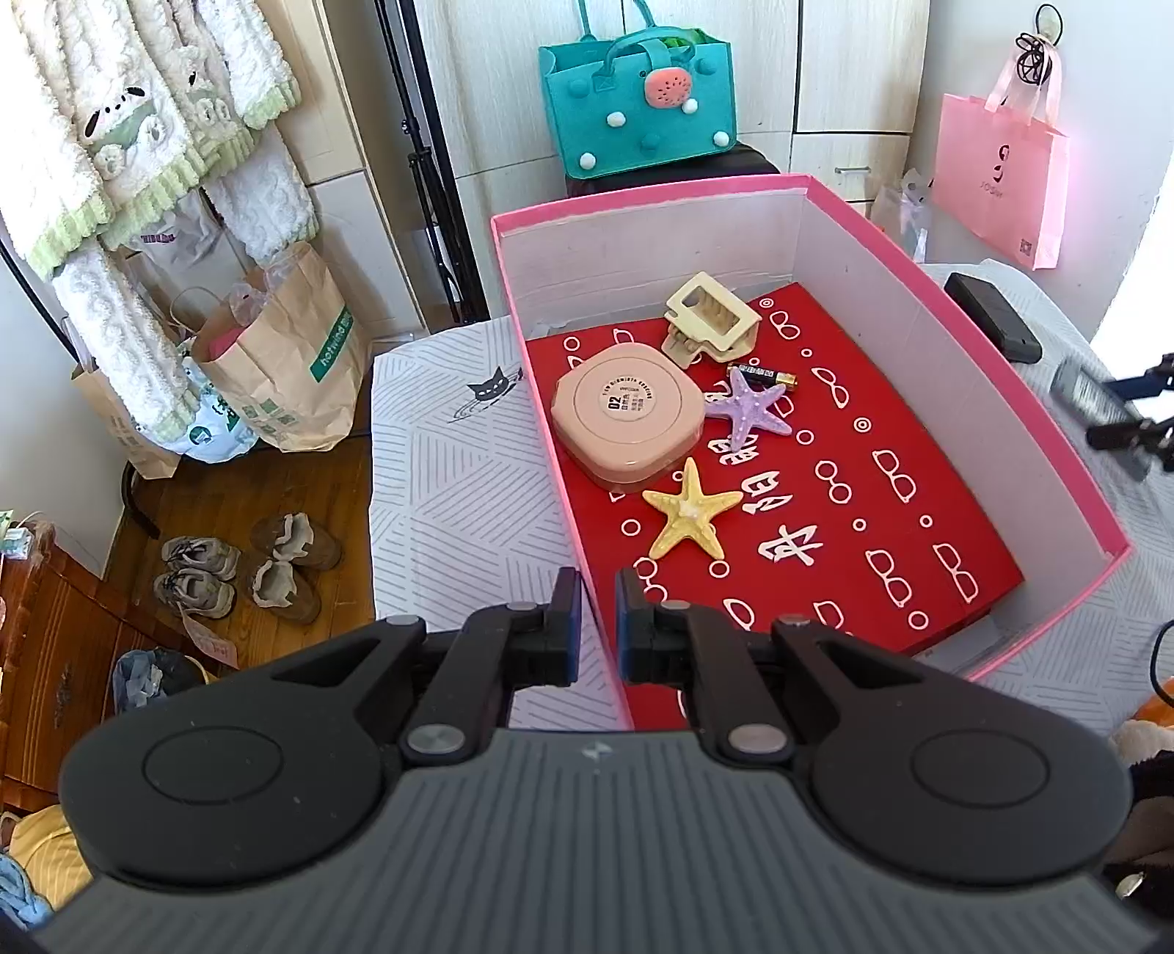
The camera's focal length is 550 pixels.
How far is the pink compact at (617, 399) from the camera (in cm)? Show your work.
Actual size ≈ 7.6 cm
Edge pixels: (586, 360), (672, 468)
Size in the image = √((672 − 586)² + (468 − 360)²) = 138 px
Distance = focal length × actual size / size in the image = 550 × 7.6 / 138 = 30.3 cm
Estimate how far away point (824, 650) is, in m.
0.08
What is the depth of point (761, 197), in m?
0.31
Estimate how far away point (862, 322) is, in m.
0.30
